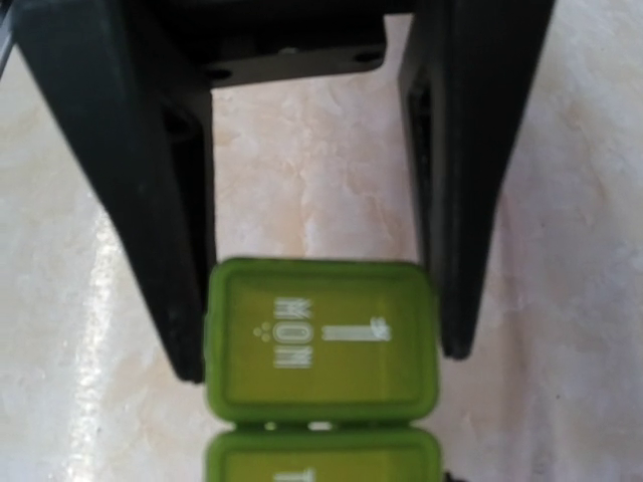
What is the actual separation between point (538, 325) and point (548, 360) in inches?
0.71

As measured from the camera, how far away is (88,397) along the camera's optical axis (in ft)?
0.699

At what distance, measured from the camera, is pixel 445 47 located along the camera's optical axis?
0.079 metres

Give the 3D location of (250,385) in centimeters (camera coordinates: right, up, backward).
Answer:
(-1.1, -2.3, -8.1)

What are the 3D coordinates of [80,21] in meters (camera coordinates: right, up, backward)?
(-0.038, 0.035, -0.074)

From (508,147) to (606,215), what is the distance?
0.742ft

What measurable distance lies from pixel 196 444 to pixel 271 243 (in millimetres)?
99

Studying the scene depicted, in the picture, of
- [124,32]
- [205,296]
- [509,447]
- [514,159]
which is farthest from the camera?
[514,159]

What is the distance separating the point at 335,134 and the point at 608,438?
0.209 meters

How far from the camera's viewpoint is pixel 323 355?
8.4cm

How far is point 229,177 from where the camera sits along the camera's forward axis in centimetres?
25.9

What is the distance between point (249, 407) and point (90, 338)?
0.172 meters

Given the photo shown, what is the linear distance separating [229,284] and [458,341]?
4.5 cm

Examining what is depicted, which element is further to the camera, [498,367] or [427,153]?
[498,367]

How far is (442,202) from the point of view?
0.291 ft

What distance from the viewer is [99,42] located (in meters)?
0.076

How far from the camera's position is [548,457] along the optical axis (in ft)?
0.706

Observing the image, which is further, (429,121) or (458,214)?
(429,121)

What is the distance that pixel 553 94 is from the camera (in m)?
0.297

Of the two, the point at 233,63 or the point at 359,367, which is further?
the point at 233,63

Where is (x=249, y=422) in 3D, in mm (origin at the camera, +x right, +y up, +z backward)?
(-11, -29, -80)

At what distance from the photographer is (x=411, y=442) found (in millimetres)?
81

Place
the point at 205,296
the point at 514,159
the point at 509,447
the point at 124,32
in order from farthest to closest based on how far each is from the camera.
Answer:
the point at 514,159 → the point at 509,447 → the point at 205,296 → the point at 124,32
